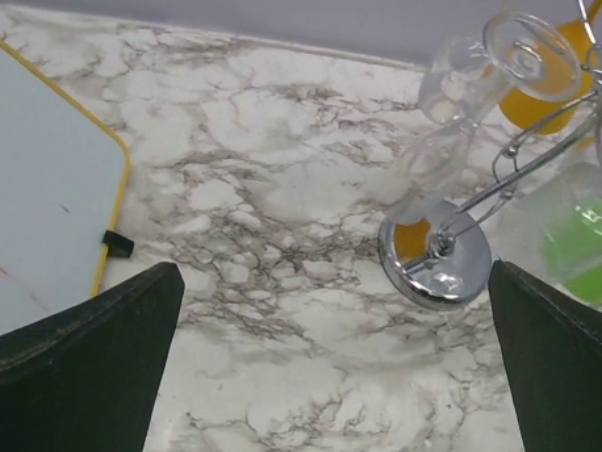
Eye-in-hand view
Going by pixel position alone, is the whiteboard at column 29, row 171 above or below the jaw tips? above
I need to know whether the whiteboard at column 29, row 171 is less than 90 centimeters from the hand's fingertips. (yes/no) yes
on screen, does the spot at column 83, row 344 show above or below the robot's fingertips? below
